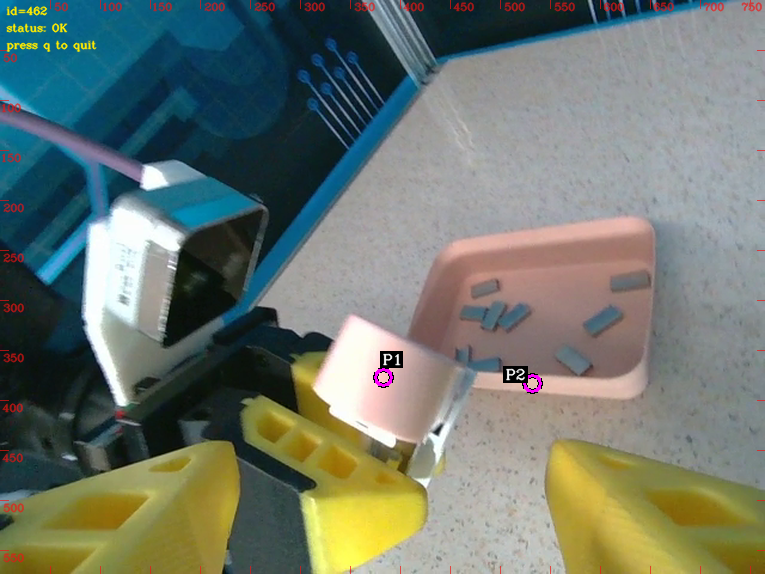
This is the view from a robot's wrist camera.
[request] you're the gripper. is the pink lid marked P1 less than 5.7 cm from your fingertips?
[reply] Yes.
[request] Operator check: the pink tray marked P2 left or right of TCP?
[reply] Right.
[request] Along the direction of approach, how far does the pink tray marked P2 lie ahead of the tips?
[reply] Approximately 19.0 cm.
